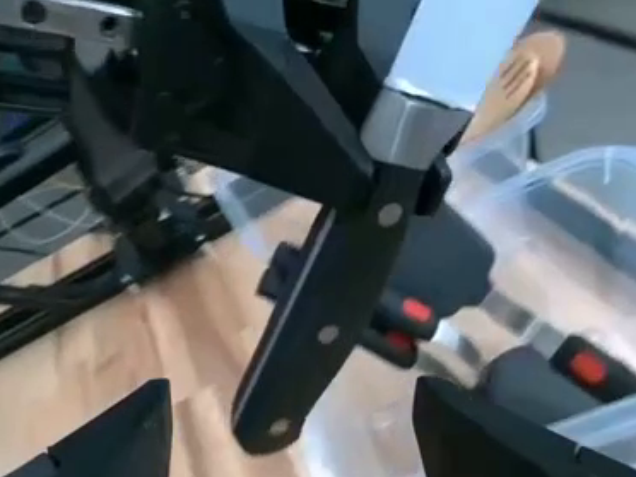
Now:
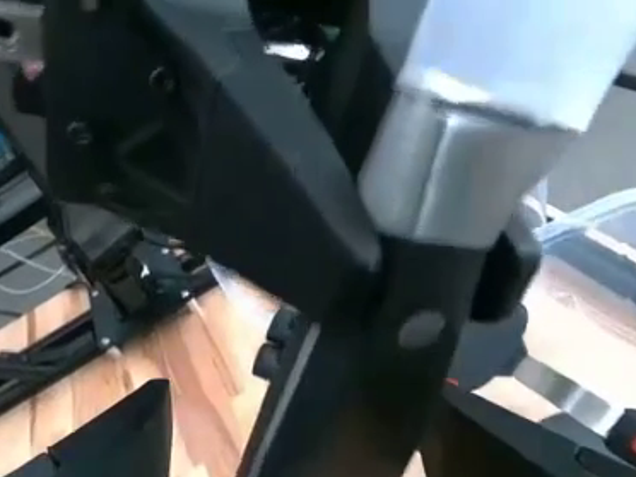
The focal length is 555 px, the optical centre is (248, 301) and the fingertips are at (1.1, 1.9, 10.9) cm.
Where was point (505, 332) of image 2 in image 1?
[473, 268]
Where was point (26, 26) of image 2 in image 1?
[123, 23]
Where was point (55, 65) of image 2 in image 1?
[150, 52]
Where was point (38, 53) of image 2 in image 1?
[127, 41]
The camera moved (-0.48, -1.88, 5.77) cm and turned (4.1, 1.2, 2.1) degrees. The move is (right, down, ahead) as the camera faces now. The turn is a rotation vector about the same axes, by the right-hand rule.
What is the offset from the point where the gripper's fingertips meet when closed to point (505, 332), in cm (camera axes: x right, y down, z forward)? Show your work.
In image 1: (473, 268)
Lens distortion: small
Without the rotation = (473, 268) rotated by (-4.1, -1.2, -2.1) degrees = (458, 300)
Parallax in x = 458 - 505 = -47 px
Pixels from centre = 458 - 248 = 210 px
Depth = (focal length · move right - pixels from centre · move ahead) / parallax = (555 · (-0.48) - 210 · 5.77) / (-47) = (-266.4 - 1211.7) / (-47) = -1478.1 / (-47) = 31.4 cm
Right of the camera = (x - centre x) · depth / focal length = (505 - 248) · 31.4 / 555 = 14.5 cm
Down from the camera = (y - centre y) · depth / focal length = (332 - 301) · 31.4 / 555 = 1.8 cm
Offset = (right, down, depth) - fingertips = (14.5, 1.8, 31.4) - (1.1, 1.9, 10.9) = (13.4, -0.1, 20.5) cm
Is that point where the fingertips would close? no
